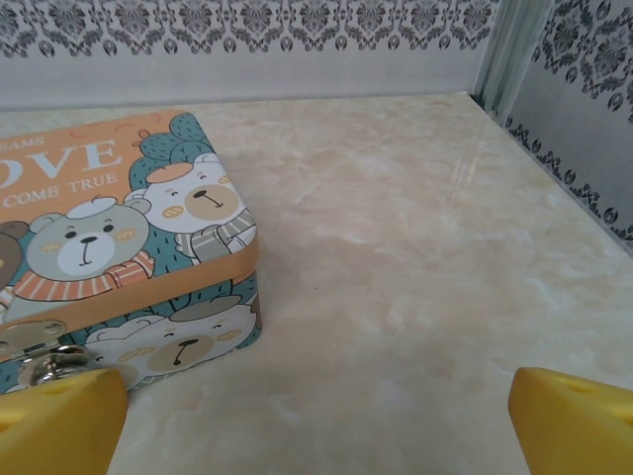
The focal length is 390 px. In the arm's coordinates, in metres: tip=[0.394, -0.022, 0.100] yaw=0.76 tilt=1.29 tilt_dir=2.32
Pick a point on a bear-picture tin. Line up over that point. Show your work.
Bear-picture tin: pixel (129, 230)
Going straight down, the gripper lands: below the picture
Error right in the picture ~ -0.075 m
Error up in the picture ~ 0.072 m
Picture right, in the arm's axes = (cos(yaw), sin(yaw)) = (cos(0.76), sin(0.76)) = (0.725, 0.689)
Picture up, in the arm's axes = (-sin(yaw), cos(yaw)) = (-0.689, 0.725)
Move = error right * picture right + error up * picture up = -0.075 * (0.725, 0.689) + 0.072 * (-0.689, 0.725) = (-0.104, 0.001) m
Goal = tip + move = (0.394, -0.022) + (-0.104, 0.001) = (0.290, -0.021) m
Length of the move = sqrt((-0.104)**2 + 0.001**2) = 0.104 m
Lined up before the move (within 0.02 m)? 0.104 >= 0.02, so no
